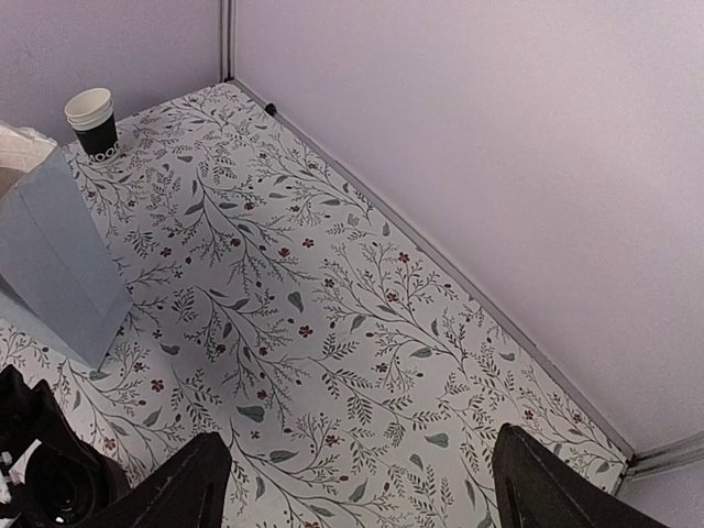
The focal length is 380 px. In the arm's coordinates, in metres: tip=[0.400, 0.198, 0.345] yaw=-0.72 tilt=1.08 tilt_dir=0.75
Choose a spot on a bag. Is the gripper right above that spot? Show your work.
Bag: pixel (64, 296)
Going straight down, the gripper lands at: (301, 486)
Error right in the image: about -0.258 m
Error up in the image: about 0.138 m
Image right, in the arm's axes = (cos(yaw), sin(yaw)) = (cos(-0.72), sin(-0.72)) = (0.752, -0.659)
Image up, in the arm's axes = (-sin(yaw), cos(yaw)) = (0.659, 0.752)
Move = error right * image right + error up * image up = -0.258 * (0.752, -0.659) + 0.138 * (0.659, 0.752) = (-0.103, 0.274) m
Target = tip + move = (0.400, 0.198) + (-0.103, 0.274) = (0.297, 0.472) m
Length of the move = sqrt((-0.103)^2 + 0.274^2) = 0.293 m
Lined up (within 0.02 m)? 0.293 >= 0.02, so no
